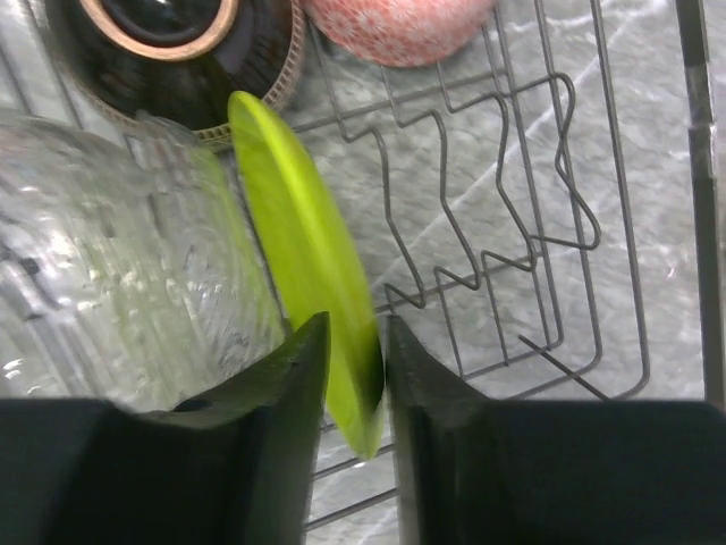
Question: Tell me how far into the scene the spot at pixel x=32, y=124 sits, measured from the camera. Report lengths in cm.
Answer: 12.9

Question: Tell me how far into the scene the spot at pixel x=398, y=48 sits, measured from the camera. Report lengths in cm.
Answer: 21.9

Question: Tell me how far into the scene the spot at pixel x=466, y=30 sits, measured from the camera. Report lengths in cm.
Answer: 22.5

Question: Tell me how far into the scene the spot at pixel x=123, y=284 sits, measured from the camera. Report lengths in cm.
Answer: 12.2

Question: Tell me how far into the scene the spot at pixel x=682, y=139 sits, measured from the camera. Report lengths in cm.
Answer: 30.8

